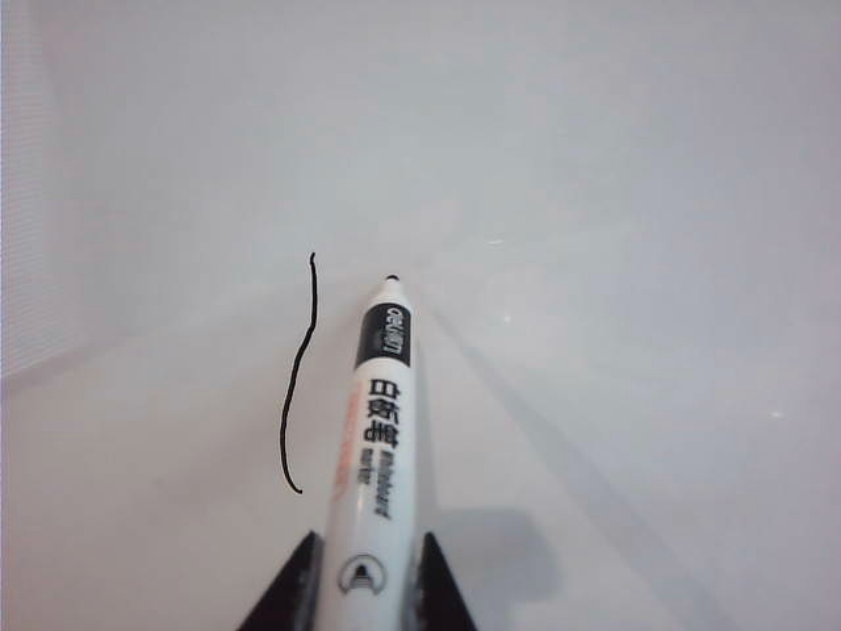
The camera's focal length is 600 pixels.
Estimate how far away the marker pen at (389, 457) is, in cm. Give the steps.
Actual size ~ 1.4 cm
Endpoints: (341, 451), (415, 461)
Size in pixels = sqrt((415 - 341)**2 + (461 - 451)**2) = 75 px
Distance = focal length * actual size / size in pixels = 600 * 1.4 / 75 = 11.2 cm
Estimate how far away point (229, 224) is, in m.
0.225
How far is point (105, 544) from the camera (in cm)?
35.7
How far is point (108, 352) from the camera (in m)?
0.288
